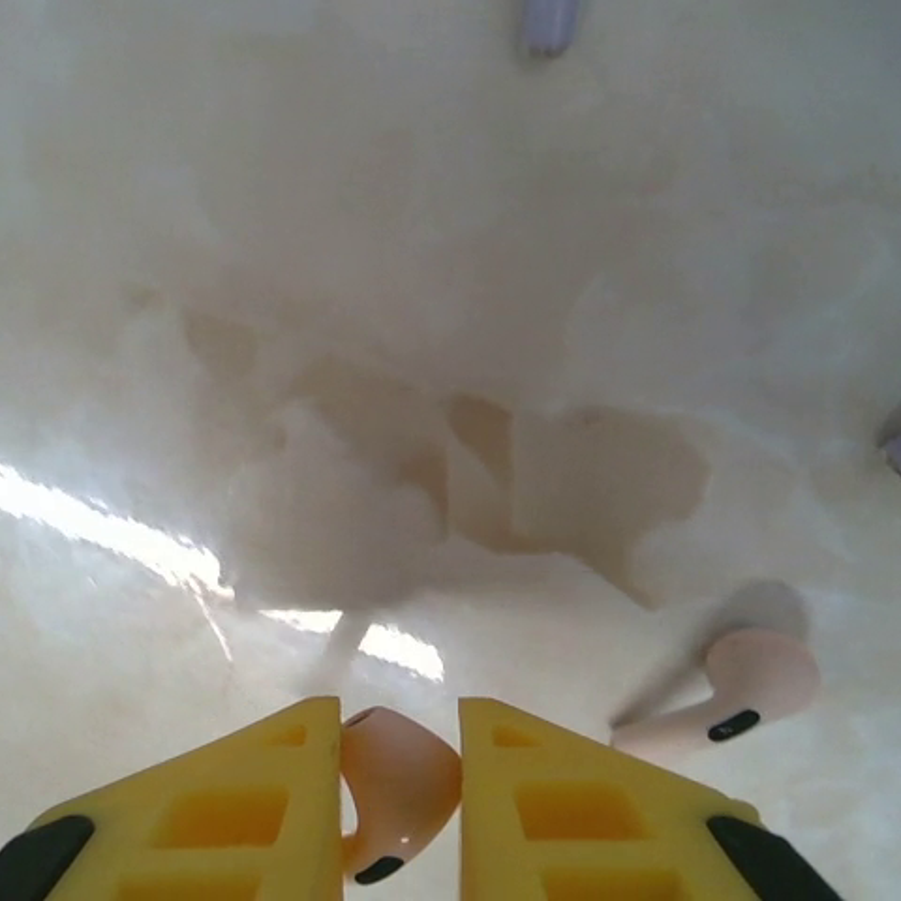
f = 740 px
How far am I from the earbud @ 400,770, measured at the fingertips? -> 0.6 centimetres
